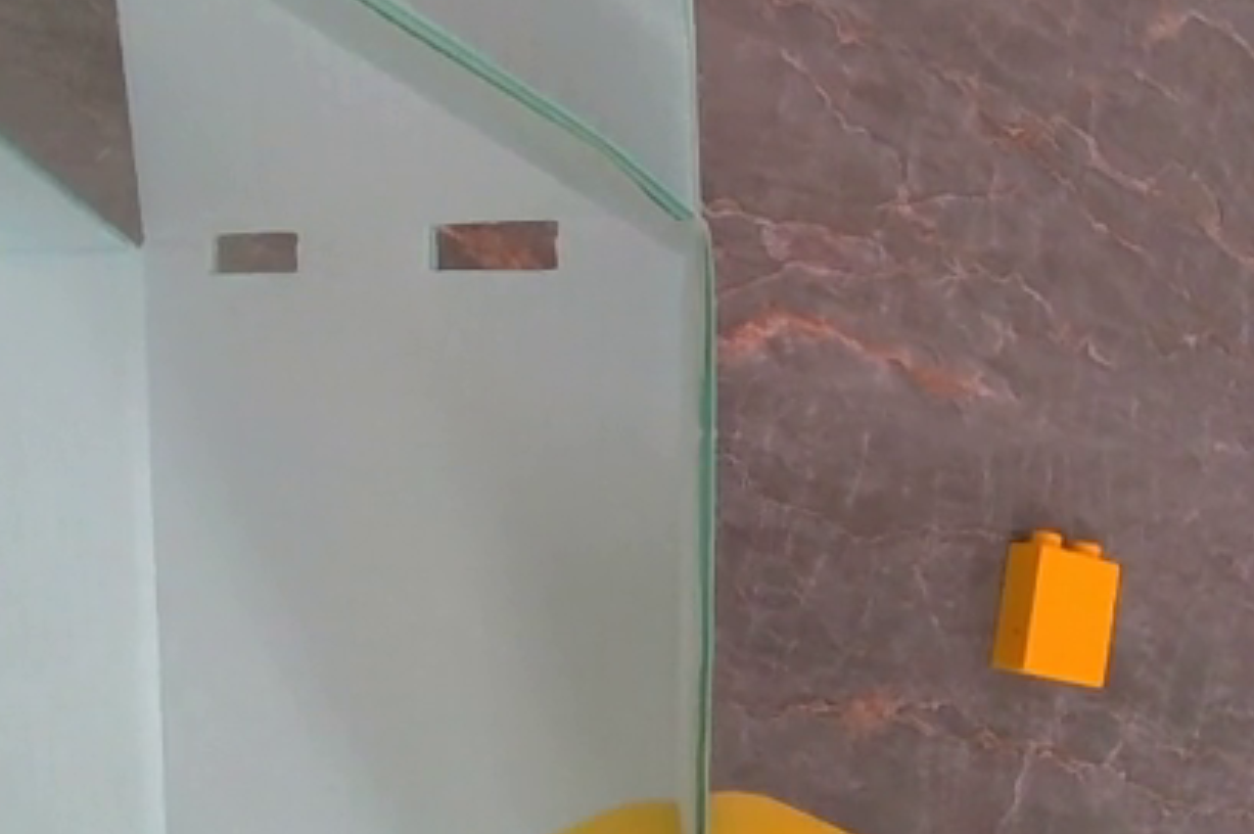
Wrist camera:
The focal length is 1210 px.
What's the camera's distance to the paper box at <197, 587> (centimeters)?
It's 18.2 centimeters away.
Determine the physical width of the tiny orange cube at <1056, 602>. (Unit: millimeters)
Looks like 34 millimeters.
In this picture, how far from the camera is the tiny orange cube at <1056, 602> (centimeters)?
The depth is 36.1 centimeters.
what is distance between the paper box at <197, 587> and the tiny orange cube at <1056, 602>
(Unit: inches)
~10.2 inches
